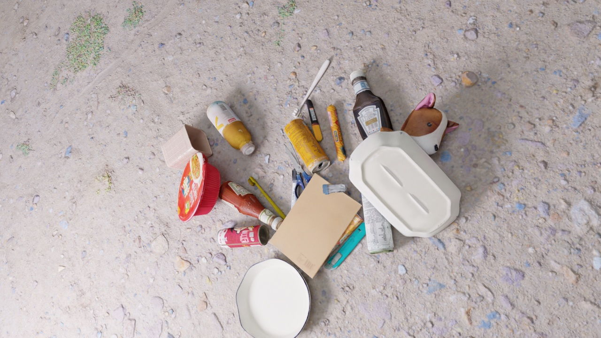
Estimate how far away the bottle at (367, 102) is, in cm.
105.5
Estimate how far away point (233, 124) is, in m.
1.176
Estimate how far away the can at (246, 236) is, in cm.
113.6
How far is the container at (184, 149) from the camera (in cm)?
126.0
